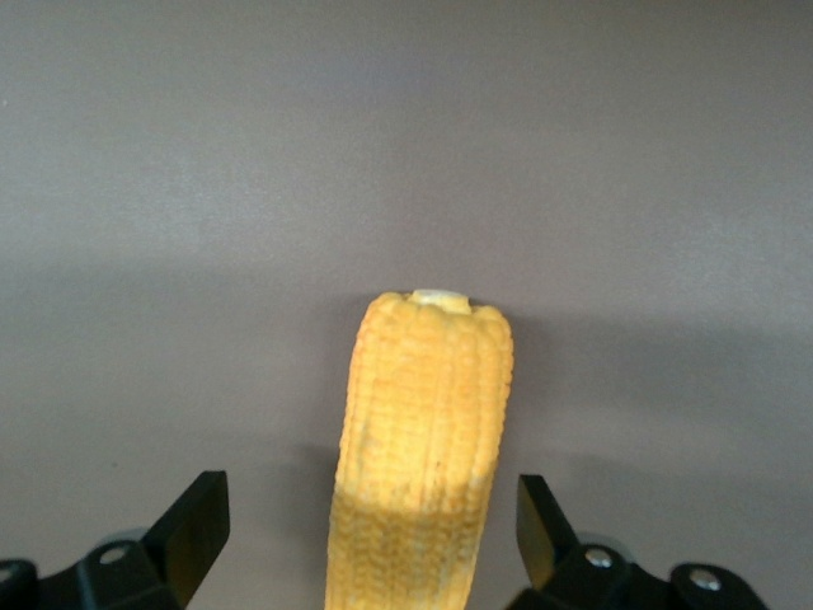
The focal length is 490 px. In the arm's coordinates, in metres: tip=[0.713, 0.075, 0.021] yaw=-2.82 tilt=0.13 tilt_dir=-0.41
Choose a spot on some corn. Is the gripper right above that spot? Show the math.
Corn: at (433, 355)
Spot straight below the gripper: (377, 485)
Gap right in the picture ≈ 0.020 m
Gap up in the picture ≈ 0.047 m
Picture right, in the arm's axes = (cos(yaw), sin(yaw)) = (cos(-2.82), sin(-2.82)) = (-0.949, -0.316)
Picture up, in the arm's axes = (-sin(yaw), cos(yaw)) = (0.316, -0.949)
Move = gap right · picture right + gap up · picture up = 0.020 · (-0.949, -0.316) + 0.047 · (0.316, -0.949) = (-0.004, -0.051) m
Goal = tip + move = (0.713, 0.075) + (-0.004, -0.051) = (0.709, 0.024) m
Length of the move = √((-0.004)² + (-0.051)²) = 0.051 m
Lined up (within 0.02 m)? 0.051 ≥ 0.02, so no
